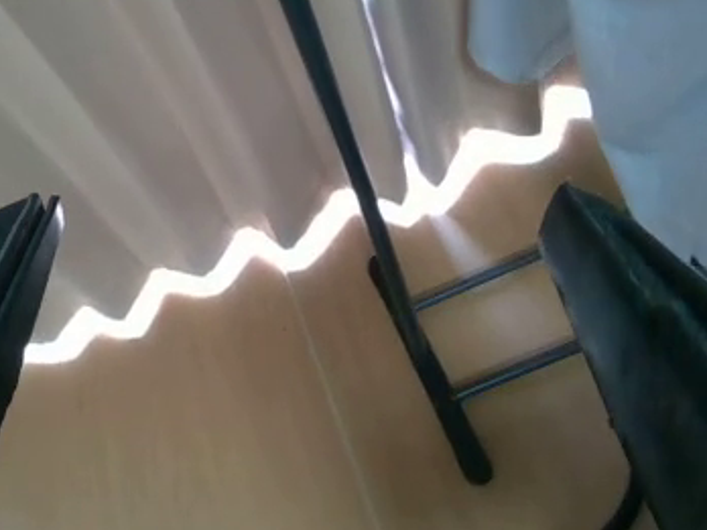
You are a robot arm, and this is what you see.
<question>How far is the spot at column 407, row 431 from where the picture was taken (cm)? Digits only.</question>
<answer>99.1</answer>
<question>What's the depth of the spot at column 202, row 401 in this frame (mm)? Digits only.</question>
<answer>1087</answer>
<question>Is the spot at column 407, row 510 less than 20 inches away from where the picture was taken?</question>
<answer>no</answer>
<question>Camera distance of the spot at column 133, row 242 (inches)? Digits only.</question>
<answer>39.1</answer>
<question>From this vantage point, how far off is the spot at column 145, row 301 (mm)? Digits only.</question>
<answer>1153</answer>
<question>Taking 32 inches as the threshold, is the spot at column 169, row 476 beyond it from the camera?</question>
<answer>yes</answer>
